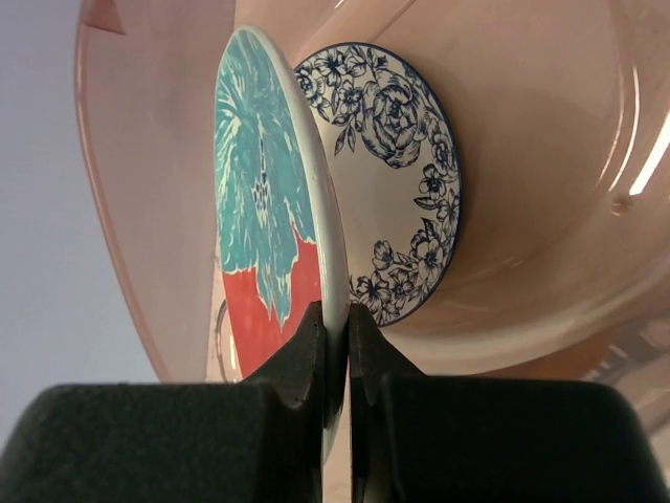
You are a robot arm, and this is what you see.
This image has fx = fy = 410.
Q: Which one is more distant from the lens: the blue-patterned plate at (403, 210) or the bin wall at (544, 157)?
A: the blue-patterned plate
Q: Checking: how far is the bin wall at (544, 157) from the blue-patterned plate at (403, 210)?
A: 0.100 m
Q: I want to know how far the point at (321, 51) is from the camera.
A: 0.313 m
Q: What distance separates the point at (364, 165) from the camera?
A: 0.319 m
